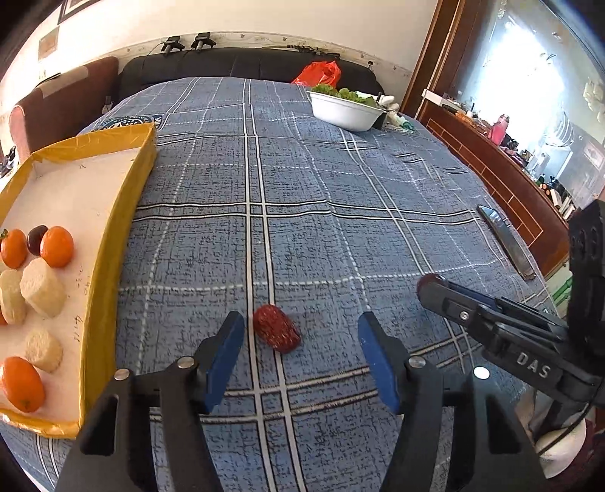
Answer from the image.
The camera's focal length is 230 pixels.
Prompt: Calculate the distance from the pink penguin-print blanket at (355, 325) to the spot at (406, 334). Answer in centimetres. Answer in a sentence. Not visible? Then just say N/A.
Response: N/A

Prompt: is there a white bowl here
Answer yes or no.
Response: yes

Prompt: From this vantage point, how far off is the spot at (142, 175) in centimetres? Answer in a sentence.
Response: It's 17.3 cm away.

